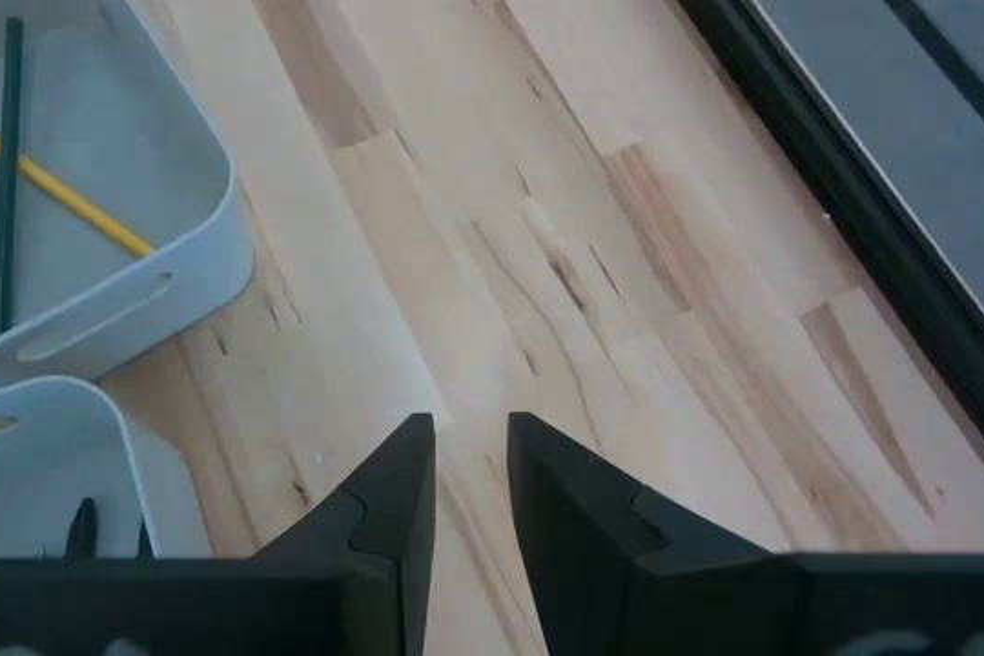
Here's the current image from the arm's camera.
**how should the end effector move to reach the dark green pencil at <13, 55>, relative to itself**
left by 0.215 meters, up by 0.083 meters and forward by 0.233 meters

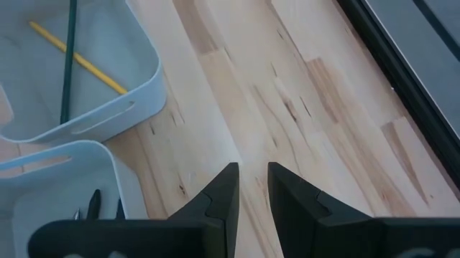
**how should the end effector move to reach the yellow pencil, relative to itself**
left by 0.243 meters, up by 0.070 meters and forward by 0.212 meters

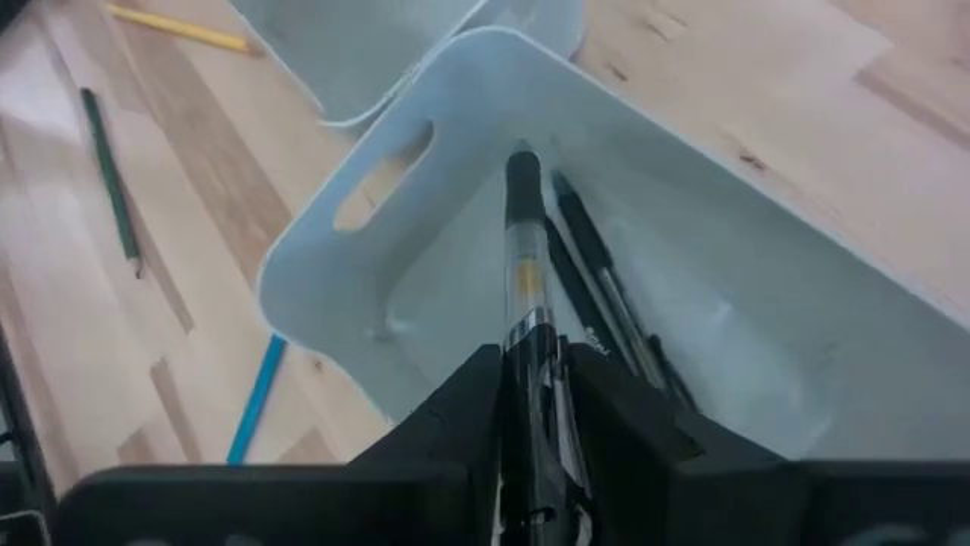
**how should the end effector move to reach the yellow pencil at <220, 38>, relative to itself**
left by 0.195 meters, up by 0.092 meters and forward by 0.276 meters

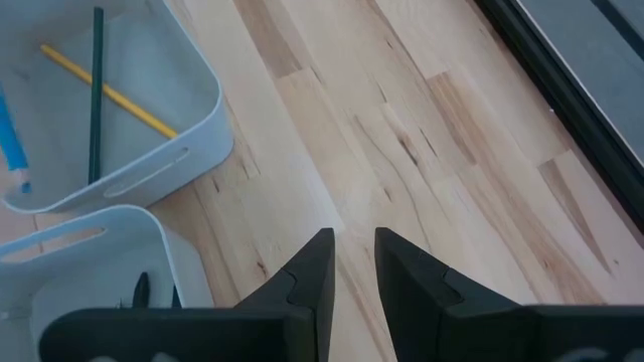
**how should the end effector move to reach the yellow pencil at <56, 56>, relative to itself**
left by 0.248 meters, up by 0.060 meters and forward by 0.212 meters

